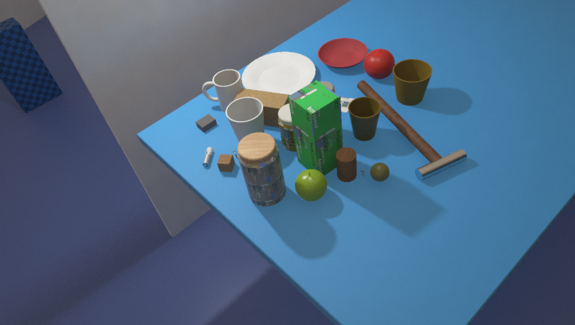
distance from the block at [206, 122] to the hammer at [415, 139] is roughly 50.0 centimeters
From the viewpoint, the bowl at [342, 53] is farther than the battery at [207, 157] by approximately 22.5 centimeters.
The z-distance from the camera to the block at [206, 122] is 112.0 centimeters.
The range from the camera to the hammer at [415, 139] is 99.0 centimeters.
In camera coordinates, point [432, 158] has a depth of 95.0 centimeters.
From where the picture was taken, point [100, 223] is about 185.0 centimeters away.
Point [261, 165] is at a depth of 84.8 centimeters.
